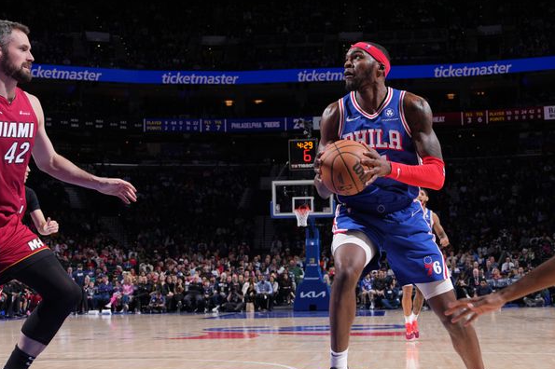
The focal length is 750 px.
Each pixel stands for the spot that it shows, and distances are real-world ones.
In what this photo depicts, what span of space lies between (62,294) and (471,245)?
93.6ft

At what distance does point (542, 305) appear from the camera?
918 inches

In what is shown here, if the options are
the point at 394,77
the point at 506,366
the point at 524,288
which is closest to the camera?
the point at 524,288

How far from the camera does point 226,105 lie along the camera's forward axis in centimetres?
4099

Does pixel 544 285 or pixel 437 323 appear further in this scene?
pixel 437 323

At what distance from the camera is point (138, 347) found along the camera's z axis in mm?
10710

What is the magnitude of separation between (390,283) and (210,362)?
51.5ft

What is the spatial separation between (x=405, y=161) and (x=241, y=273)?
21.0 m

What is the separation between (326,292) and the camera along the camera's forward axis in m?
21.4

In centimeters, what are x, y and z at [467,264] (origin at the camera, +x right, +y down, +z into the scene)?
(612, 257, 2438)

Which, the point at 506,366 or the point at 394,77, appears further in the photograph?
the point at 394,77

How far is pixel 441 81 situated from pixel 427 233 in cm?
3606

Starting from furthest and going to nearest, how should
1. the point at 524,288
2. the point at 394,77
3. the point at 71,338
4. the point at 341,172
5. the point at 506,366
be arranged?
the point at 394,77 > the point at 71,338 > the point at 506,366 > the point at 341,172 > the point at 524,288

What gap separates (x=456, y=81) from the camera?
1564 inches

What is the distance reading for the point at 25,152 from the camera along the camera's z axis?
4.41 meters

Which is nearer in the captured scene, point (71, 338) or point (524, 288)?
point (524, 288)

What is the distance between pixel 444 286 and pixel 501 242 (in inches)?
1050

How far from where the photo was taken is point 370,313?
20.2m

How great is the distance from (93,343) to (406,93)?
811cm

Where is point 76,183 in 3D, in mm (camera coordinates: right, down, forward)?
(-1307, -10, 4838)

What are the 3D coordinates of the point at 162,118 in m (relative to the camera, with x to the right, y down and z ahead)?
(-5.54, -3.17, 36.08)

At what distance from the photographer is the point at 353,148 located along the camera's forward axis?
453 centimetres

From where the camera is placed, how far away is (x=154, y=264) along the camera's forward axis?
29.2 meters
